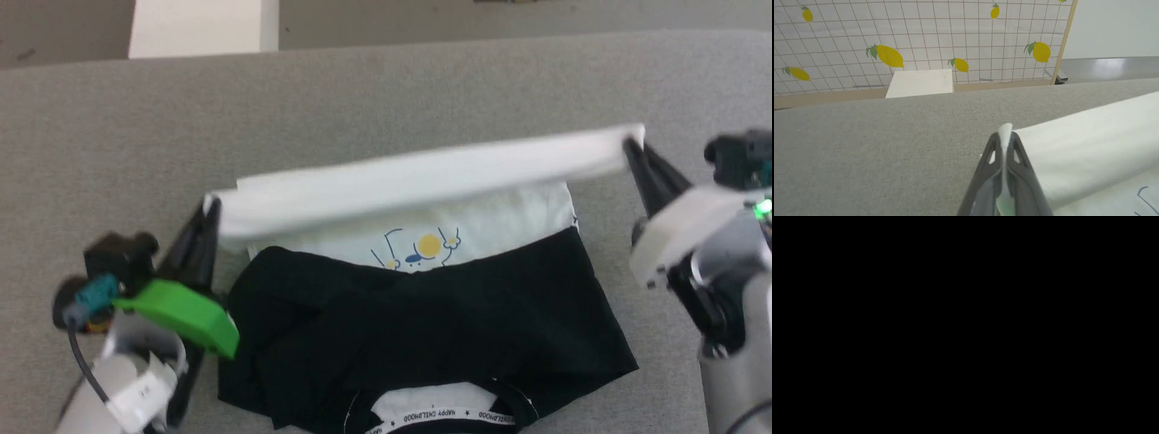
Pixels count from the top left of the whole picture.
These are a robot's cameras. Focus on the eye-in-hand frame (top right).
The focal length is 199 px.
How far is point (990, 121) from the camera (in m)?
0.28
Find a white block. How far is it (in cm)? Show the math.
Pixel: (919, 83)
Edges: (889, 85), (952, 80)
Apparent size = √((952 - 889)² + (85 - 80)²) = 63 px
Physical size ≈ 22.7 cm
Depth = focal length × physical size / apparent size = 199 × 22.7 / 63 = 71.7 cm
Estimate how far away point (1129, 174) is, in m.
0.22
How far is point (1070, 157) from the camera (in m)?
0.20
